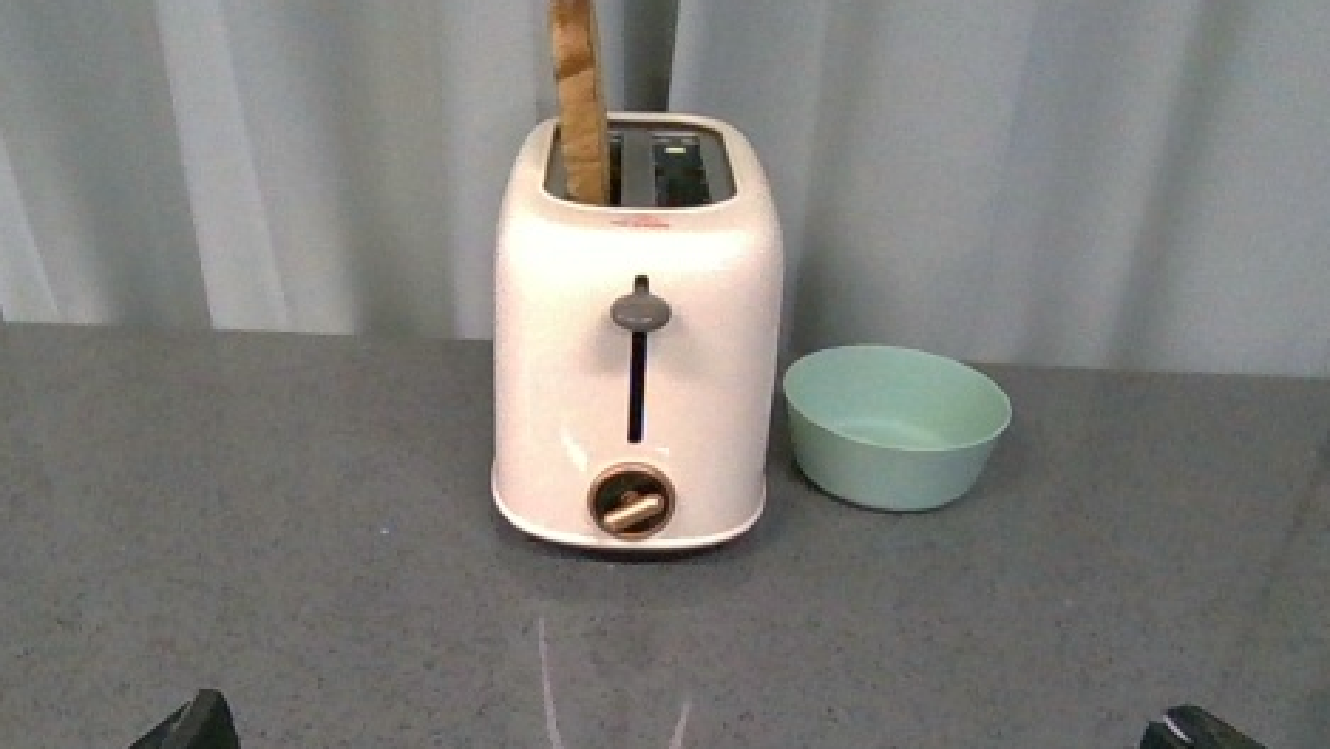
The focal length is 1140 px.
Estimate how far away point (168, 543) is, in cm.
55.9
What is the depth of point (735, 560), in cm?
55.4
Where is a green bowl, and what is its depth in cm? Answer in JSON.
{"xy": [866, 412], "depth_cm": 67.1}
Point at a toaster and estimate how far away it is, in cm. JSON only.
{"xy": [639, 302], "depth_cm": 44.8}
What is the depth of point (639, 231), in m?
0.47
